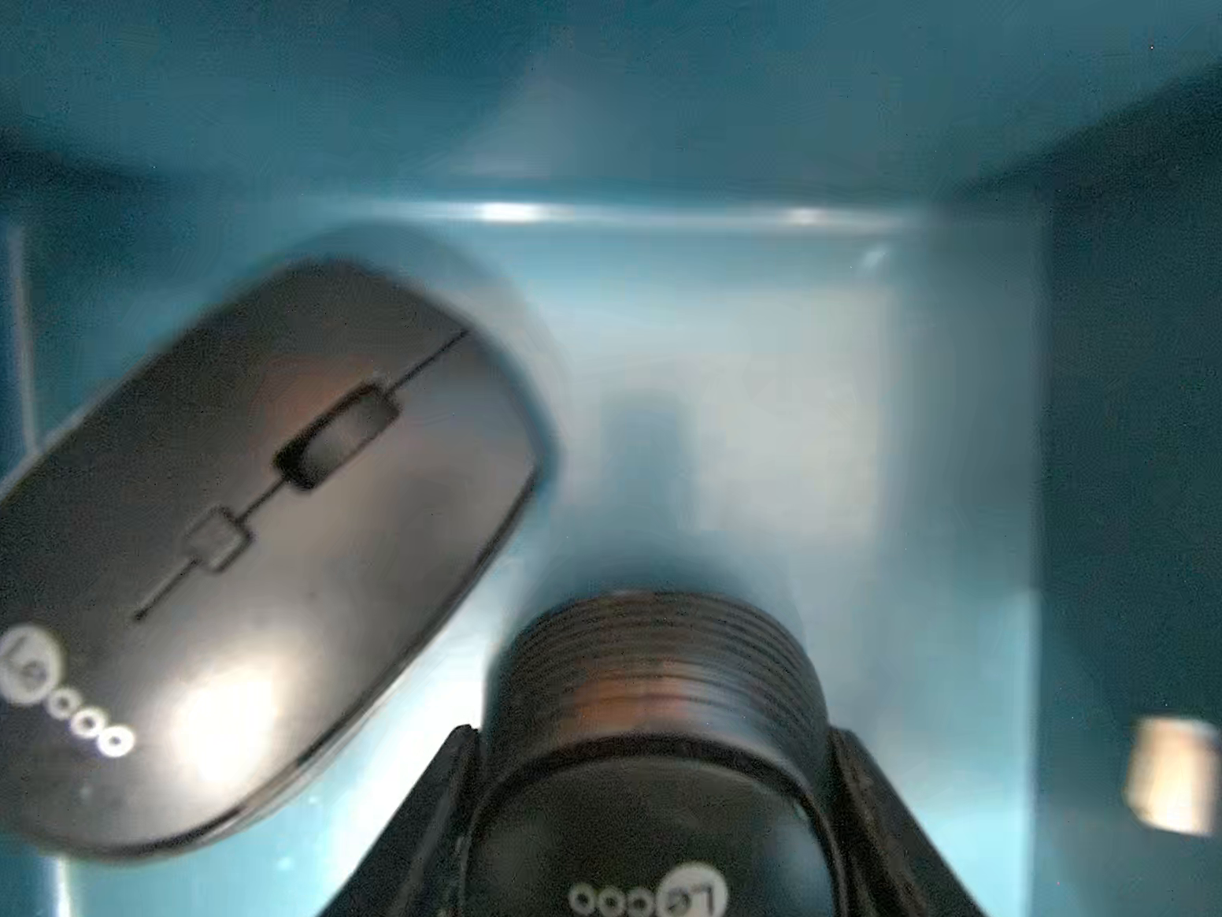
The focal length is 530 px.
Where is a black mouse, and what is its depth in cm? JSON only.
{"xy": [205, 579], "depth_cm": 7.4}
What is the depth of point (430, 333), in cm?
8.3
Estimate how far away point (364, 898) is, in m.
0.058
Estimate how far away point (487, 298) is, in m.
0.103
